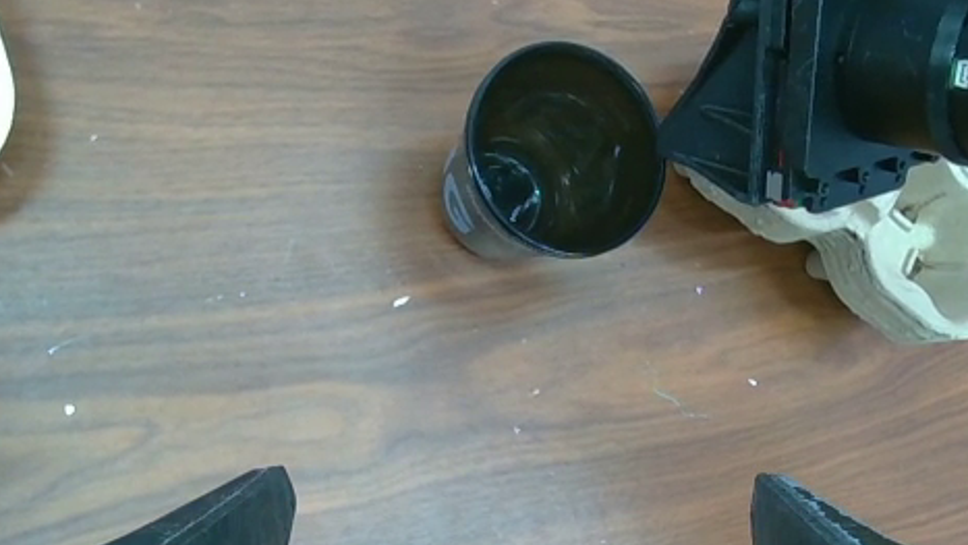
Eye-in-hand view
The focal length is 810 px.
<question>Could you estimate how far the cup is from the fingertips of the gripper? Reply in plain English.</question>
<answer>Distance from the claw tips to the cup is estimated at 28.2 cm.</answer>
